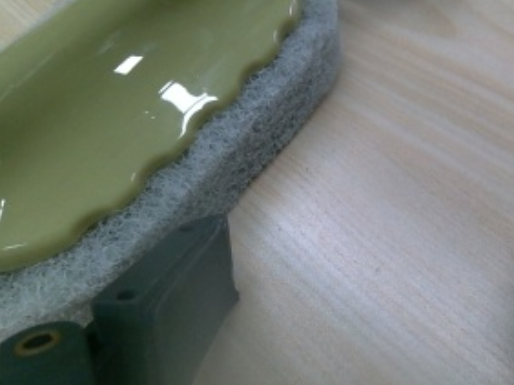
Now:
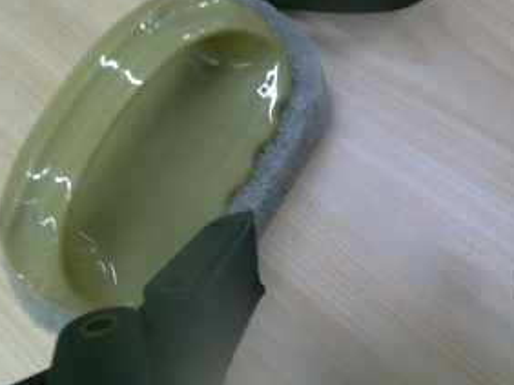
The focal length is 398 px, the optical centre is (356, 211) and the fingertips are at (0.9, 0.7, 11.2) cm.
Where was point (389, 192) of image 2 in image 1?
[410, 162]
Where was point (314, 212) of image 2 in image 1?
[311, 180]
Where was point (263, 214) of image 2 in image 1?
[242, 164]
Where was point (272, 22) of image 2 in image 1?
out of view
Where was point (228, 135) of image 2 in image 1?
[212, 44]
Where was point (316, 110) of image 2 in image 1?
[327, 49]
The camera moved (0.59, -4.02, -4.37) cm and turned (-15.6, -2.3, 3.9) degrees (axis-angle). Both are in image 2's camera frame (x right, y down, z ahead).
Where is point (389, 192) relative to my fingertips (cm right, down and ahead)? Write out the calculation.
Same point in image 1: (410, 162)
Lens distortion: small
Corrected for the turn = (410, 162) rotated by (15.6, 2.3, -3.9) degrees = (424, 40)
Parallax in y = 40 - 192 = -152 px
Pixels from centre = 40 - 211 = -171 px
Depth = (focal length * move down - pixels from centre * move ahead) / parallax = (398 * (-4.02) - (-171) * (-4.37)) / (-152) = (-1599.96 - 747.27) / (-152) = -2347.23 / (-152) = 15.4 cm
Right of the camera = (x - centre x) * depth / focal length = (389 - 356) * 15.4 / 398 = 1.3 cm
Down from the camera = (y - centre y) * depth / focal length = (192 - 211) * 15.4 / 398 = -0.7 cm
Offset = (right, down, depth) - fingertips = (1.3, -0.7, 15.4) - (0.9, 0.7, 11.2) = (0.4, -1.4, 4.2) cm
Between the fingers? no
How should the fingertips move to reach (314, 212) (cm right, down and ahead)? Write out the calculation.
Same point in image 1: (311, 180)
Lens distortion: small
Corrected for the turn = (311, 180) rotated by (15.6, 2.3, -3.9) degrees = (319, 69)
Parallax in y = 69 - 212 = -143 px
Pixels from centre = 69 - 211 = -142 px
Depth = (focal length * move down - pixels from centre * move ahead) / parallax = (398 * (-4.02) - (-142) * (-4.37)) / (-143) = (-1599.96 - 620.54) / (-143) = -2220.5 / (-143) = 15.5 cm
Right of the camera = (x - centre x) * depth / focal length = (314 - 356) * 15.5 / 398 = -1.6 cm
Down from the camera = (y - centre y) * depth / focal length = (212 - 211) * 15.5 / 398 = 0.0 cm
Offset = (right, down, depth) - fingertips = (-1.6, 0.0, 15.5) - (0.9, 0.7, 11.2) = (-2.5, -0.7, 4.3) cm
Between the fingers? no
